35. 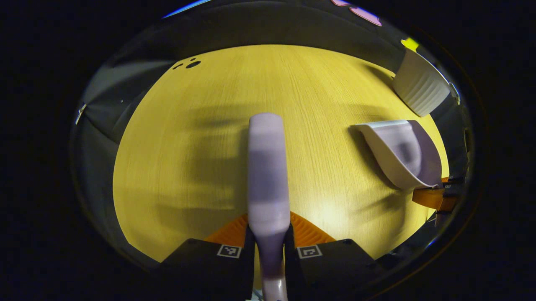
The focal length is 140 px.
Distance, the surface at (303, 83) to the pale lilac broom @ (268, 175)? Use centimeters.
approx. 21.8cm
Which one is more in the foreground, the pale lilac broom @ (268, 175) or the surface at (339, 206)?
the pale lilac broom @ (268, 175)
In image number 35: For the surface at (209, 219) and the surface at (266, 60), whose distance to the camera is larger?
the surface at (266, 60)
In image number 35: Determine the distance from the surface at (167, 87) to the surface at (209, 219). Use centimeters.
approx. 36.7cm
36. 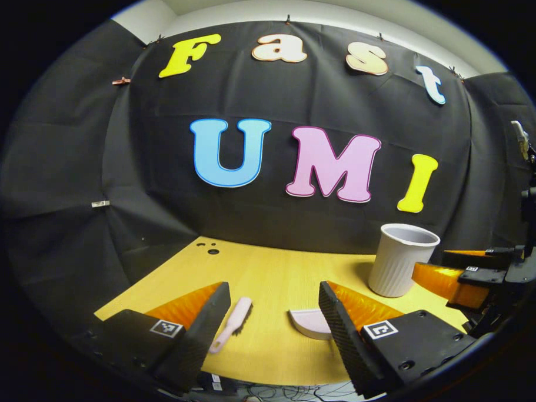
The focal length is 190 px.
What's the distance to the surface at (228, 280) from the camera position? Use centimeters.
approx. 52.6cm
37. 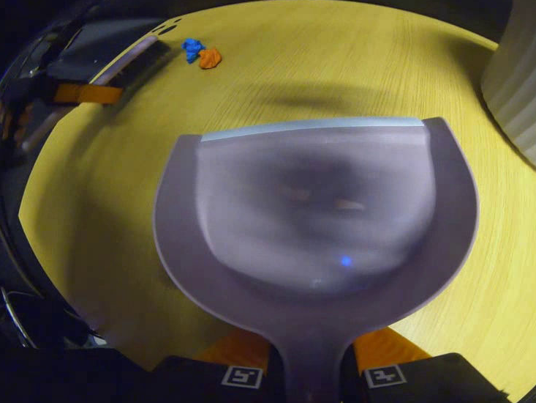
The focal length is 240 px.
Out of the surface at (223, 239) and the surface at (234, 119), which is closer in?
the surface at (223, 239)
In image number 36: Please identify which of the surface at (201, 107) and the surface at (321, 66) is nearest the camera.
the surface at (321, 66)
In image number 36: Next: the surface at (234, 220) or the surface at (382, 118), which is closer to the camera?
the surface at (382, 118)
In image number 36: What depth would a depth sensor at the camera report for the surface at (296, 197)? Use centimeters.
approx. 67.4cm
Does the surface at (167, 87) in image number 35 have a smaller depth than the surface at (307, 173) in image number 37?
no
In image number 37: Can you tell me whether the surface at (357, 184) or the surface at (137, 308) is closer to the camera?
the surface at (357, 184)
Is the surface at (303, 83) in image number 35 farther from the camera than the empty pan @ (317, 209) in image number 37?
yes
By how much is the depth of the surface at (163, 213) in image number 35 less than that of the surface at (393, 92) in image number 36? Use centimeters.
33.6cm
